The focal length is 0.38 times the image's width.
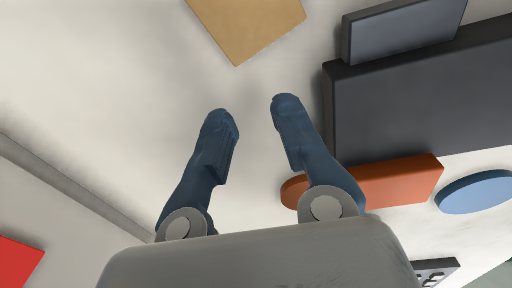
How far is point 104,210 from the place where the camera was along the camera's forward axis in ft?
0.996

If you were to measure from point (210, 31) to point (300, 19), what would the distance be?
6.0cm

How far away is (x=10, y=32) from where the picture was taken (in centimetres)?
15.0

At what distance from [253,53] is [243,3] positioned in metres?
0.031

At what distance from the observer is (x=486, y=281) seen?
310.1 centimetres

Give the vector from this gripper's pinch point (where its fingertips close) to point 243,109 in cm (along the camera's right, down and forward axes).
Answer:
(-1.1, -1.7, 7.6)

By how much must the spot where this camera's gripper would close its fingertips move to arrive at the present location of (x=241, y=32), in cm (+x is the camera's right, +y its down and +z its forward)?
(-0.9, -6.0, 1.9)

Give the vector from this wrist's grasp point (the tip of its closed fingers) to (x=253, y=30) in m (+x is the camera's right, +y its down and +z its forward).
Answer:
(0.000, -0.061, 0.018)

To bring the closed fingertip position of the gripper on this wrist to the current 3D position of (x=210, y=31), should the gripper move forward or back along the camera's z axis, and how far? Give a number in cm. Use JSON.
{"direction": "forward", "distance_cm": 1.8}

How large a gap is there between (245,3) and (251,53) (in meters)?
0.031

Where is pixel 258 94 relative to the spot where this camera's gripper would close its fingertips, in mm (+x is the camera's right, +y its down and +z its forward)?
(4, -29, 65)

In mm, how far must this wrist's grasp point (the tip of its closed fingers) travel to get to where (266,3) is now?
73

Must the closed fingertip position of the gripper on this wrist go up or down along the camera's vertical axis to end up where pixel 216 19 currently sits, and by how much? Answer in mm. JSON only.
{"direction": "up", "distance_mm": 66}

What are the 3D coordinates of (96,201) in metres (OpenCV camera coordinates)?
(-0.226, 0.081, 0.295)

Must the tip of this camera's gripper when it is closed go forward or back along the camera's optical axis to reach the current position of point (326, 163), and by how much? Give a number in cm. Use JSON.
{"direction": "back", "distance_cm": 4.5}

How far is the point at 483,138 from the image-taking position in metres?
0.184

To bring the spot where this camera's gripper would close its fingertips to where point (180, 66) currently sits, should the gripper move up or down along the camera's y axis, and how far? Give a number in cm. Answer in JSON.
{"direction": "up", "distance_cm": 4.7}

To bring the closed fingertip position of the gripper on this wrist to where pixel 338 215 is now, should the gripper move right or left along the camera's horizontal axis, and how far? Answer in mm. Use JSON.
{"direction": "right", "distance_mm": 25}

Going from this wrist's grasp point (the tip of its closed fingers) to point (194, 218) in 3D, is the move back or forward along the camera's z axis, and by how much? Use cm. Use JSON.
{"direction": "back", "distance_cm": 4.9}

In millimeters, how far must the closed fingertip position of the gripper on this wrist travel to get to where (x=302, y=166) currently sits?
46
